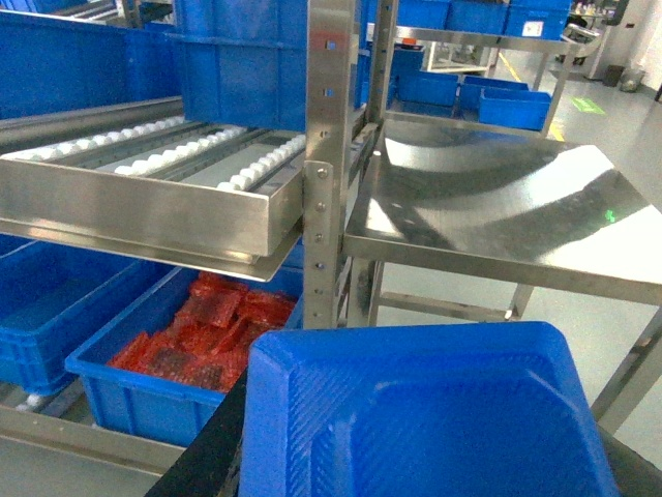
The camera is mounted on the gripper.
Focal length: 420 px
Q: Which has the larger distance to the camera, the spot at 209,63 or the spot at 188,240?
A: the spot at 209,63
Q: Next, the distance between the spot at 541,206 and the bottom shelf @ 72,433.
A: 975mm
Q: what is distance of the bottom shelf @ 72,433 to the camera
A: 793mm
